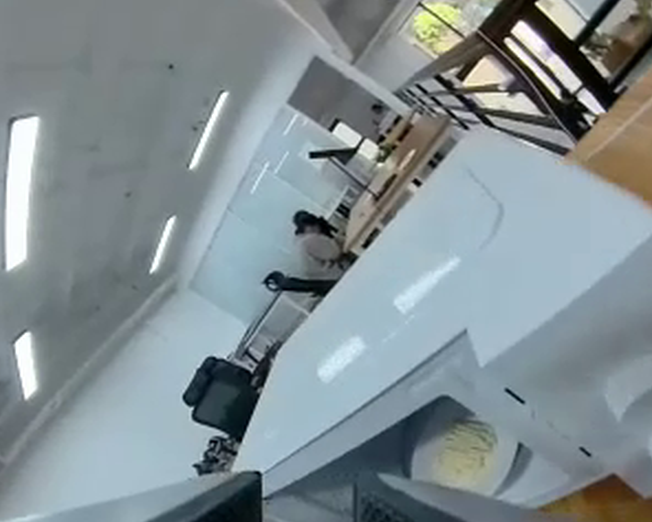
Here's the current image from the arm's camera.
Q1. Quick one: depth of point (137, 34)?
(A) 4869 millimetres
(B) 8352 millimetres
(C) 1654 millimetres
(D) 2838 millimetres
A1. D

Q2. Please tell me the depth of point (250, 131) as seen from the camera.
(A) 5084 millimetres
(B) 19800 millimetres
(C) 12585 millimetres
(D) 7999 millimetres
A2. A

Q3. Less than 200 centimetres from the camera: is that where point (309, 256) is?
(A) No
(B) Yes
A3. A

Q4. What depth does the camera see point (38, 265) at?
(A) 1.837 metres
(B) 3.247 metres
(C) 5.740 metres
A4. B

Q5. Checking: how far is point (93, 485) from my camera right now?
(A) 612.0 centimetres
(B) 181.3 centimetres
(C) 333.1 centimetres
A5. C

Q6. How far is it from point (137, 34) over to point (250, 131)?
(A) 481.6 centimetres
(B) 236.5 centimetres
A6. B

